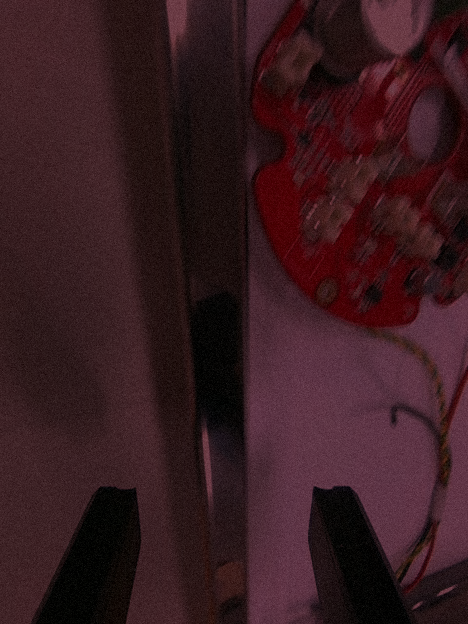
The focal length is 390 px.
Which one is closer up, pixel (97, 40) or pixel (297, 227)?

pixel (97, 40)

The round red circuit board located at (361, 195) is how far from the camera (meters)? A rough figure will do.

0.10 meters

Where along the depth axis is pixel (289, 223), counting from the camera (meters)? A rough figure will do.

0.10 meters

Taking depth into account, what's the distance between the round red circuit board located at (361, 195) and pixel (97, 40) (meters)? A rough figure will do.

0.07 meters

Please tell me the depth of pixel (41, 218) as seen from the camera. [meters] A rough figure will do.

0.09 meters

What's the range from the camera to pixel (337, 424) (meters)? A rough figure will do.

0.15 meters

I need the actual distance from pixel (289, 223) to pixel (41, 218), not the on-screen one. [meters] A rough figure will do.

0.06 meters

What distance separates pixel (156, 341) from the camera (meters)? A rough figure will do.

0.11 meters

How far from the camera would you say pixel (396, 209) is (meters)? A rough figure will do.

0.10 meters

